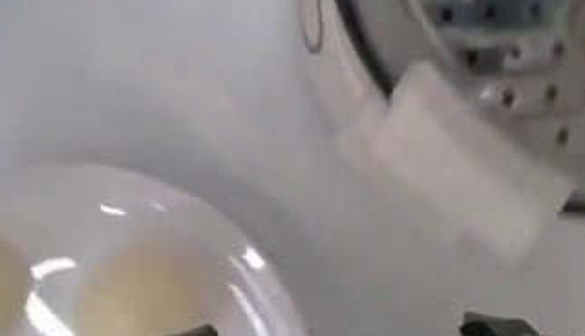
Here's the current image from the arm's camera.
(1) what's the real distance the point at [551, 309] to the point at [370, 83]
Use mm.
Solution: 273 mm
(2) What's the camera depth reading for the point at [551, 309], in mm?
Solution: 460 mm
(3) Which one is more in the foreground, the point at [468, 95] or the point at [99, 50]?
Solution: the point at [468, 95]
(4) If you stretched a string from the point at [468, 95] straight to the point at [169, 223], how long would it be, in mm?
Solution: 234 mm
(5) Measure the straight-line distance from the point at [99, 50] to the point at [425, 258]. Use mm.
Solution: 280 mm
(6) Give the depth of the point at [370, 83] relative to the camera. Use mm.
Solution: 303 mm
